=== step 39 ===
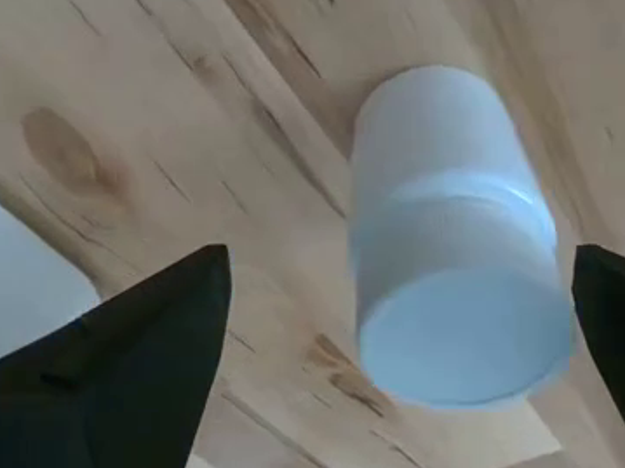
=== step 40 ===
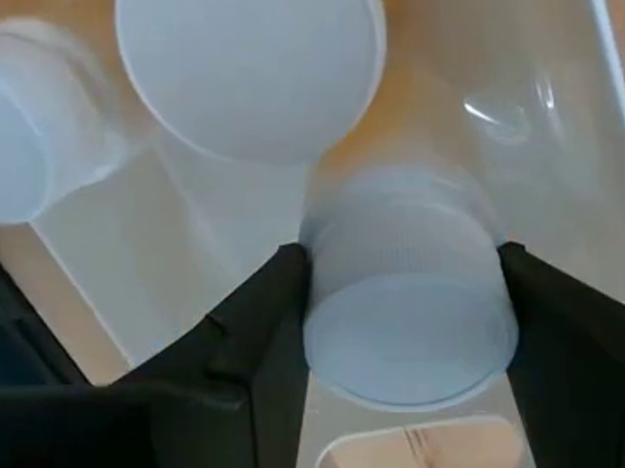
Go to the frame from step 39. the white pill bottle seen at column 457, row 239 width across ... 0.038 m
